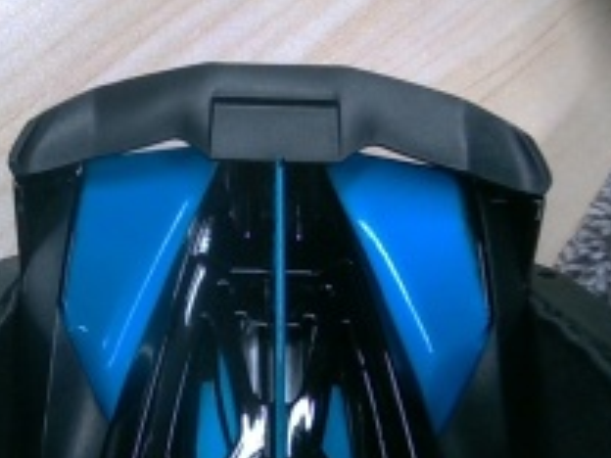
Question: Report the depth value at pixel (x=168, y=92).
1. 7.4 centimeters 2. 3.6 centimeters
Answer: 1

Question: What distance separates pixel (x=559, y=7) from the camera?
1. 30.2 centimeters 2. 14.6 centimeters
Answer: 2

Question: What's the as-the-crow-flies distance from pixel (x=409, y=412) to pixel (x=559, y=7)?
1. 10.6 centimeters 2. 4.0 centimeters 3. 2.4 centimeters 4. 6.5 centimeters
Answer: 1

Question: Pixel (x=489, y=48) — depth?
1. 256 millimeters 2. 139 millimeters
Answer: 2

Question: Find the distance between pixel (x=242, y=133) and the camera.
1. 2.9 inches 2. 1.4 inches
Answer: 1

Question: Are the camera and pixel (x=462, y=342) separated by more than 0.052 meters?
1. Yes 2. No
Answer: 1

